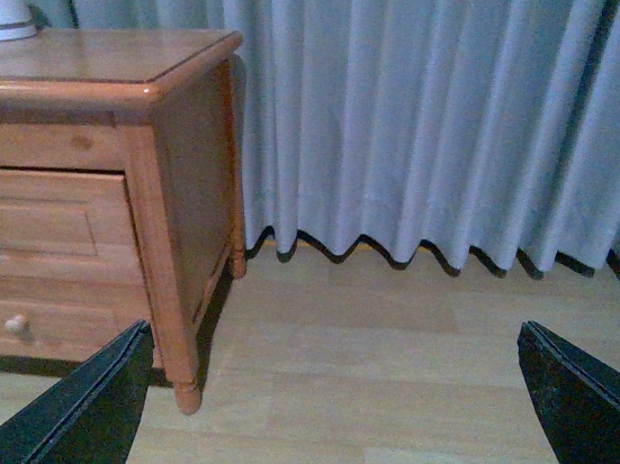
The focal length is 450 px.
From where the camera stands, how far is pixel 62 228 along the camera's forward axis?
50.8 cm

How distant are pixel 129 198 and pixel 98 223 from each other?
1.98 inches

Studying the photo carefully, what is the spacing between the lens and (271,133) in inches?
34.86

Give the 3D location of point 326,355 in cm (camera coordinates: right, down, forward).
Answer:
(3.0, 22.5, 81.4)

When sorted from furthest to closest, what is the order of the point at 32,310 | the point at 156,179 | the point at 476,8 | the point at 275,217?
the point at 275,217
the point at 476,8
the point at 32,310
the point at 156,179

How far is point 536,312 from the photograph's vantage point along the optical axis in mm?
914

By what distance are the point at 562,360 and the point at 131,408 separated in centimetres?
8.5

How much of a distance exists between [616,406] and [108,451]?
0.290 feet

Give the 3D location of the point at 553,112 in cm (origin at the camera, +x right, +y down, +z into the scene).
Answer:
(42.9, -21.1, 80.2)

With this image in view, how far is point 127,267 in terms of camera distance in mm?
535

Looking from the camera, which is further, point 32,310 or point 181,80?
point 32,310

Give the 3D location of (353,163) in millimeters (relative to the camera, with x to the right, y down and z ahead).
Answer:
(85, -135, 887)

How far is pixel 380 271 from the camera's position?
1029 mm

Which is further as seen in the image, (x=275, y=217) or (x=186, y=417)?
(x=275, y=217)

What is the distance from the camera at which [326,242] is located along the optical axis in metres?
1.01

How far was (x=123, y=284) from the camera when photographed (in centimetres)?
55.0

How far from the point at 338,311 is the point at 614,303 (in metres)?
0.58

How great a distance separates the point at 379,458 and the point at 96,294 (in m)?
0.46

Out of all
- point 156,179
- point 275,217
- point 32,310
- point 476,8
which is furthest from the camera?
point 275,217

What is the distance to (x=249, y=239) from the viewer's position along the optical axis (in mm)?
1009

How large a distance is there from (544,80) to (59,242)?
813 millimetres

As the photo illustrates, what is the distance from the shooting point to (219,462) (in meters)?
0.63

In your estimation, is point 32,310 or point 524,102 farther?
point 524,102
